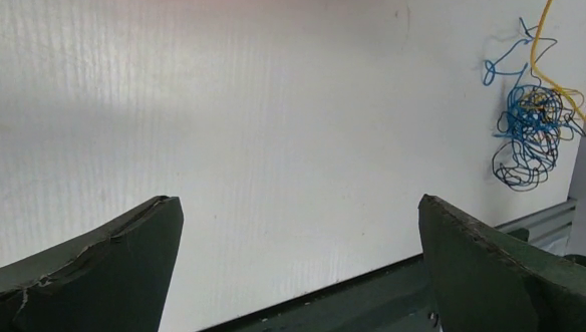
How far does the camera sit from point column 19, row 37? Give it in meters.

Approx. 0.197 meters

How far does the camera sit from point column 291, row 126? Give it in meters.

Approx. 0.309 meters

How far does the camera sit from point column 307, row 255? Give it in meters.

Approx. 0.354 meters

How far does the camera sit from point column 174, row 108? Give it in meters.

Approx. 0.252 meters

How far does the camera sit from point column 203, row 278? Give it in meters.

Approx. 0.296 meters

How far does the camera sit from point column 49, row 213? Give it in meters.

Approx. 0.225 meters

